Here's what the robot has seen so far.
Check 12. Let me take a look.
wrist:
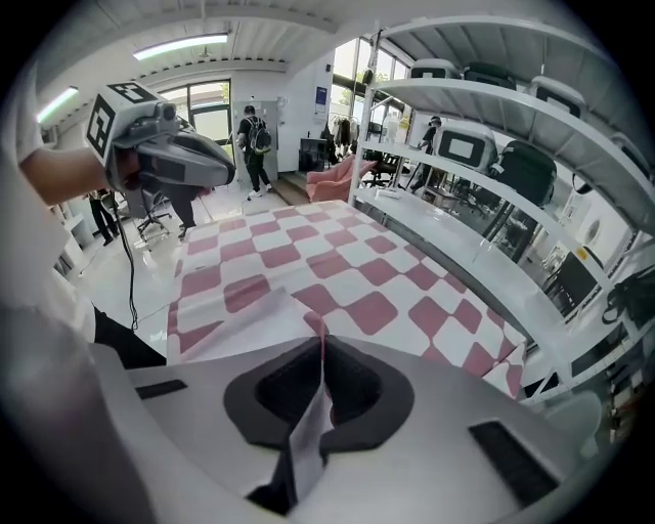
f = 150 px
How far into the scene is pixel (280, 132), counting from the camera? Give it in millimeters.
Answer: about 2808 millimetres
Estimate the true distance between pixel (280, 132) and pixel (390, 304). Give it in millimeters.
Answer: about 4015 millimetres
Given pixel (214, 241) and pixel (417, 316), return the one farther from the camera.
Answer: pixel (214, 241)
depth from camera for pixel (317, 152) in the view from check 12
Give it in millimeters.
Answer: about 3616 millimetres
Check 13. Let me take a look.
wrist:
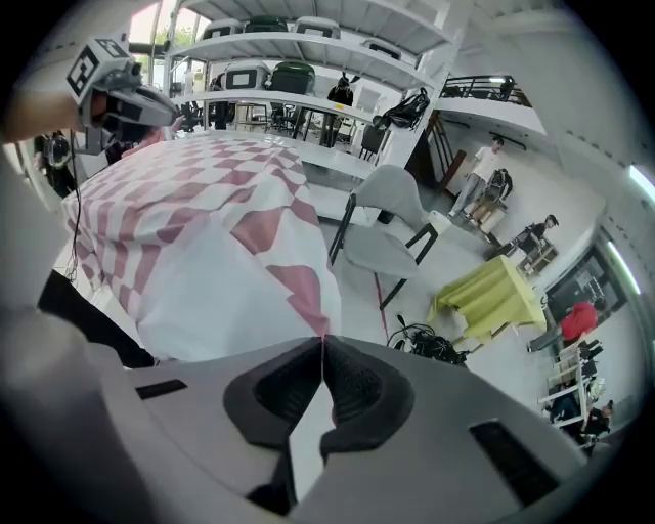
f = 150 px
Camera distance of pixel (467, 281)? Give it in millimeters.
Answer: about 880 millimetres
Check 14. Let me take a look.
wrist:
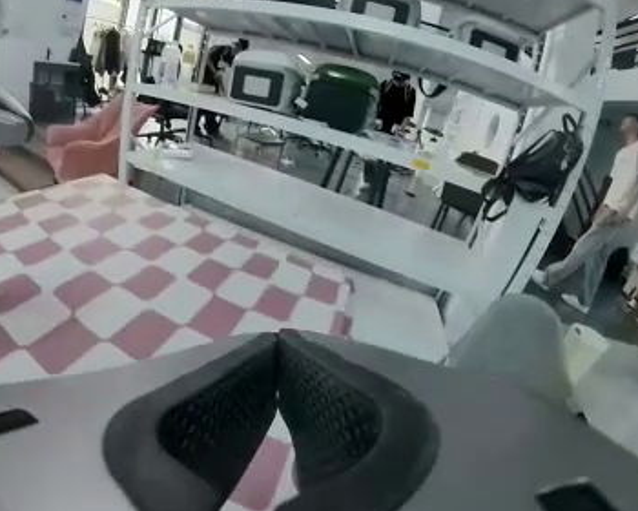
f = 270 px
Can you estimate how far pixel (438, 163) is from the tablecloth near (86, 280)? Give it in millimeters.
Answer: about 1062 millimetres
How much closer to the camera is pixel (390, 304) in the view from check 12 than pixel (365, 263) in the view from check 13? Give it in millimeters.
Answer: 425 millimetres
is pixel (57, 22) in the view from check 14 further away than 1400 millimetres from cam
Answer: yes
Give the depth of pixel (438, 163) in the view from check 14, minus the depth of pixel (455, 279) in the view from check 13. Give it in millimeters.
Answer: -732 millimetres
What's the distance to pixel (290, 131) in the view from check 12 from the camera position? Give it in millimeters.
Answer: about 2940 millimetres
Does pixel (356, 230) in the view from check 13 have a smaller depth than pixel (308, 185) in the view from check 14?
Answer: yes
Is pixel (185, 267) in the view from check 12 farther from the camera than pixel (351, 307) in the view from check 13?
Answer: no
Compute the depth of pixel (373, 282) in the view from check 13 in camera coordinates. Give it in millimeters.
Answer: about 1236 millimetres
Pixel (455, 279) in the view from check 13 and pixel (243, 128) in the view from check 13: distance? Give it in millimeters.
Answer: about 3669 millimetres
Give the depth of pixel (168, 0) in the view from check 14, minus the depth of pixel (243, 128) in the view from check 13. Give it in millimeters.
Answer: -980 millimetres
